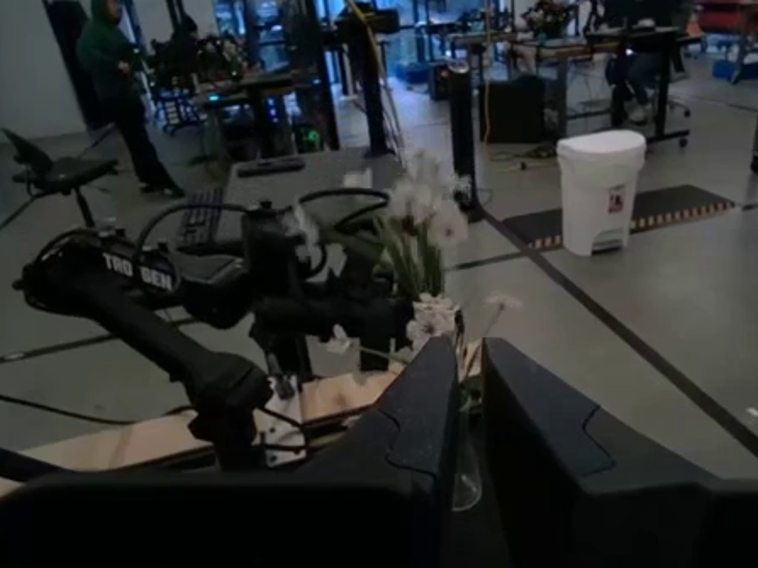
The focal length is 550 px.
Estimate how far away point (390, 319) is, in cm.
50.4
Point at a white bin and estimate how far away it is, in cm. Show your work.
Location: (601, 158)
Edge pixels: (600, 133), (608, 248)
Size in the image = √((608 - 600)² + (248 - 133)²) = 115 px
True size ≈ 62.9 cm
Distance = focal length × true size / size in the image = 550 × 62.9 / 115 = 300.8 cm
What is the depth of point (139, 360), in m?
2.443
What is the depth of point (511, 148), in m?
4.957
